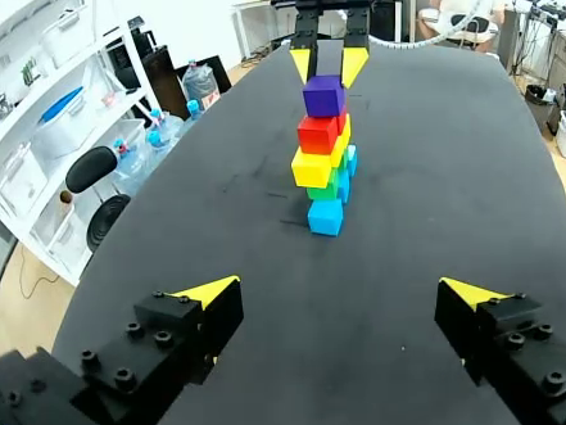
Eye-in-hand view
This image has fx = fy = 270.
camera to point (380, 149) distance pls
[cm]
From the lens, point (380, 149) is about 36.5 cm away.
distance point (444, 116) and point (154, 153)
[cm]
The straight-line distance between point (444, 116) and point (154, 153) is 123.5 cm.
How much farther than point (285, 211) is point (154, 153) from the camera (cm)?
Relative to point (285, 211), point (154, 153) is further back by 86.6 cm.
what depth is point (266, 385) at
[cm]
The distance from the camera to point (266, 385) is 21.6 cm.
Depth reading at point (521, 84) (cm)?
The distance from the camera to point (521, 84) is 156.3 cm.
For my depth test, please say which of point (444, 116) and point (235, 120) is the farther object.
Between point (444, 116) and point (235, 120), the more distant from the lens is point (235, 120).
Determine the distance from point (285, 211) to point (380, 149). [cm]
Between point (285, 211) and point (380, 149), the distance is 16.6 cm.
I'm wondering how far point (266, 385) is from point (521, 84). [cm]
The straight-line distance between point (521, 84) and point (266, 385) is 291.3 cm.
